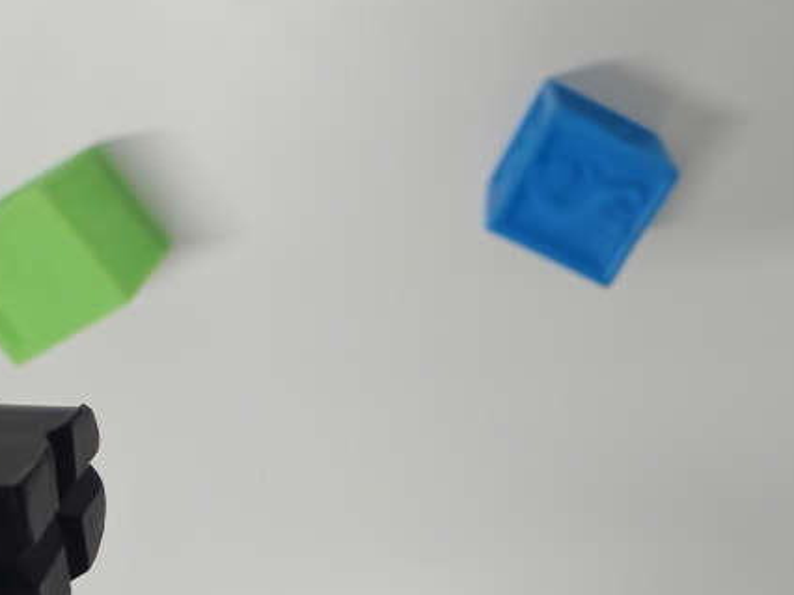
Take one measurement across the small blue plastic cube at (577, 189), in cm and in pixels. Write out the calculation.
Physical size: about 6.6 cm
Opposite edges: (542, 254), (619, 113)
Size in the image = sqrt((619 - 542)^2 + (254 - 113)^2) = 161 px
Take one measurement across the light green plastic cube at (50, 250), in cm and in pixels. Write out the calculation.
Physical size: about 5.6 cm
Opposite edges: (10, 194), (99, 318)
Size in the image = sqrt((99 - 10)^2 + (318 - 194)^2) = 153 px
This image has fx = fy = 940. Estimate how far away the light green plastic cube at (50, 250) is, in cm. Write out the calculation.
Depth = focal length * physical size / size in the image = 940 * 5.6 / 153 = 34.4 cm
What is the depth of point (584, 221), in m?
0.35
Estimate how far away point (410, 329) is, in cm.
42.0
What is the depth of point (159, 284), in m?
0.41
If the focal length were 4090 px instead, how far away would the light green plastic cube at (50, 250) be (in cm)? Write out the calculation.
Depth = focal length * physical size / size in the image = 4090 * 5.6 / 153 = 149.7 cm
